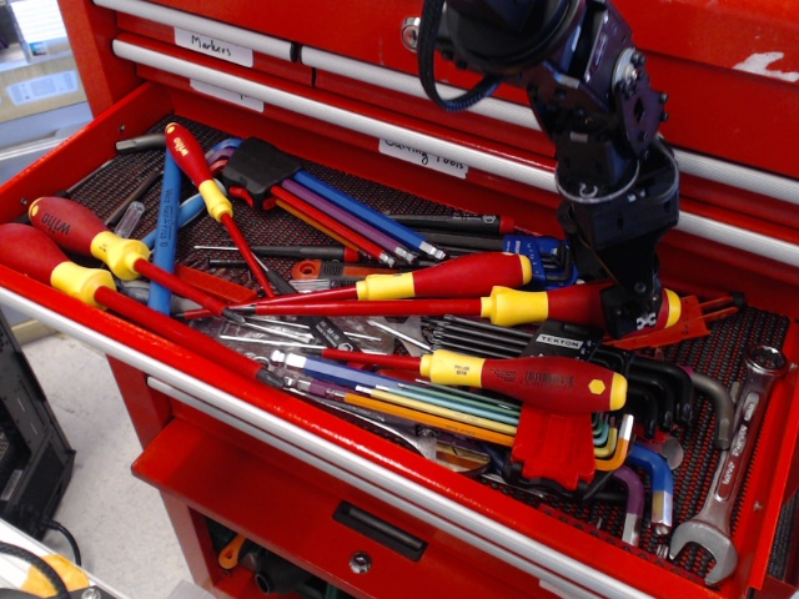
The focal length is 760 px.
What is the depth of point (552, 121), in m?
0.351
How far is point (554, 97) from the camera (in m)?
0.303
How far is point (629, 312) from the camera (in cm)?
39.7
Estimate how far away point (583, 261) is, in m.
0.466
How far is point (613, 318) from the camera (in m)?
0.400
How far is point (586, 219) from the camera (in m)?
0.378
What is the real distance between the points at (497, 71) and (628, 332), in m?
0.226
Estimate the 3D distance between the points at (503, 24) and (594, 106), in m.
0.083
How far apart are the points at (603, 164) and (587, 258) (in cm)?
13.2
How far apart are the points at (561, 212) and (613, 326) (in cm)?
7.2
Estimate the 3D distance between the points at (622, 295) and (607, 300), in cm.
0.8
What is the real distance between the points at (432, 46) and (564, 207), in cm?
17.9
